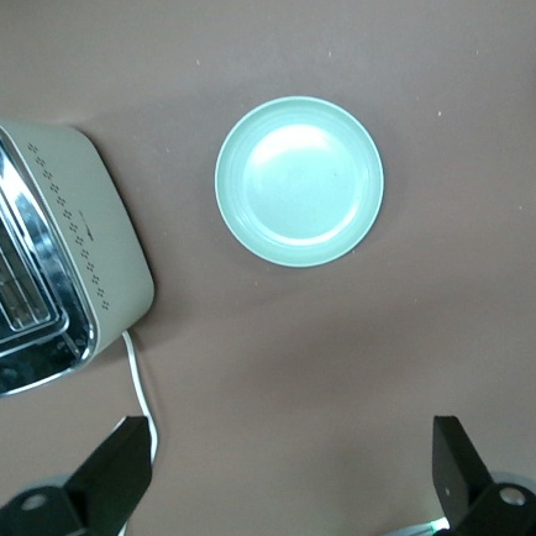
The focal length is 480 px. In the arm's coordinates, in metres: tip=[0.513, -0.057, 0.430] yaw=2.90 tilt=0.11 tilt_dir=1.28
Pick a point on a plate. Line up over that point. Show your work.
Plate: pixel (299, 168)
Where the gripper would land: (316, 227)
Error right in the picture ≈ -0.019 m
Error up in the picture ≈ 0.073 m
Picture right, in the arm's axes = (cos(yaw), sin(yaw)) = (cos(2.90), sin(2.90)) = (-0.971, 0.239)
Picture up, in the arm's axes = (-sin(yaw), cos(yaw)) = (-0.239, -0.971)
Move = error right × picture right + error up × picture up = -0.019 × (-0.971, 0.239) + 0.073 × (-0.239, -0.971) = (0.001, -0.075) m
Target = tip + move = (0.513, -0.057) + (0.001, -0.075) = (0.514, -0.132) m
Distance to move = √(0.001² + (-0.075)²) = 0.075 m
Lined up before the move (within 0.02 m)? 0.075 ≥ 0.02, so no
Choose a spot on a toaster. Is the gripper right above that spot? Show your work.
Toaster: pixel (38, 277)
Where the gripper would land: (316, 227)
Error right in the picture ≈ -0.241 m
Error up in the picture ≈ -0.010 m
Picture right, in the arm's axes = (cos(yaw), sin(yaw)) = (cos(2.90), sin(2.90)) = (-0.971, 0.239)
Picture up, in the arm's axes = (-sin(yaw), cos(yaw)) = (-0.239, -0.971)
Move = error right × picture right + error up × picture up = -0.241 × (-0.971, 0.239) + (-0.010) × (-0.239, -0.971) = (0.236, -0.048) m
Target = tip + move = (0.513, -0.057) + (0.236, -0.048) = (0.749, -0.105) m
Distance to move = √(0.236² + (-0.048)²) = 0.241 m
Lined up (within 0.02 m)? 0.241 ≥ 0.02, so no
